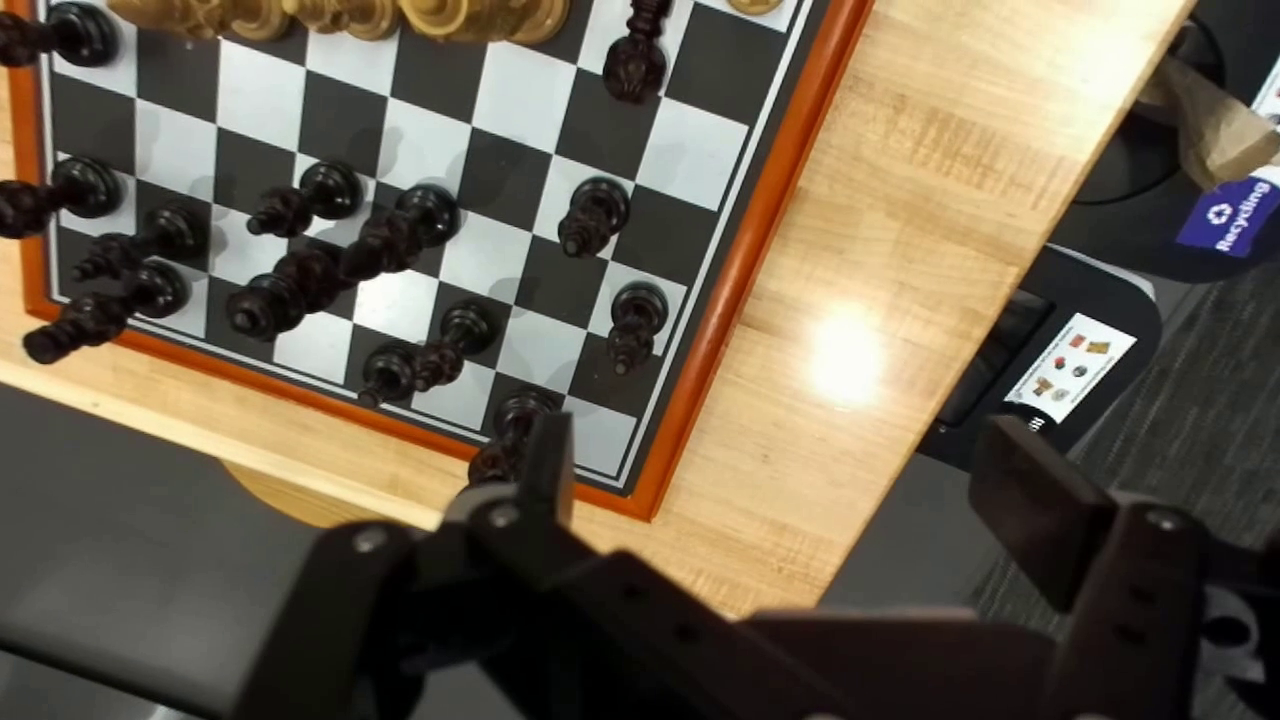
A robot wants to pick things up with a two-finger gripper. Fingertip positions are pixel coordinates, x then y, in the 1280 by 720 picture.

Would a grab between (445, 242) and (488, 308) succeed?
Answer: No

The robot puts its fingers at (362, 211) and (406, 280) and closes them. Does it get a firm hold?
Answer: Yes

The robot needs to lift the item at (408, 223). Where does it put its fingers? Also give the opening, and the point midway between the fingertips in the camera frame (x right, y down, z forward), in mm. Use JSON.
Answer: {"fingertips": [[308, 206], [462, 273]], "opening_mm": 68, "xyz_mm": [-106, -50, 304]}

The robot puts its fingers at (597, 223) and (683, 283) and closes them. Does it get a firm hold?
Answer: No

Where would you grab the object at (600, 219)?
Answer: [[530, 194], [649, 251]]

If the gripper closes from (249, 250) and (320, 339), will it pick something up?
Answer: Yes

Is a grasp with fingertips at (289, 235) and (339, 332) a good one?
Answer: No

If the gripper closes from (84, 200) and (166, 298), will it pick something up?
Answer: Yes

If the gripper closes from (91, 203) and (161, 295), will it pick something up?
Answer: Yes

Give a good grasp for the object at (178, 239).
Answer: [[118, 283], [137, 216]]

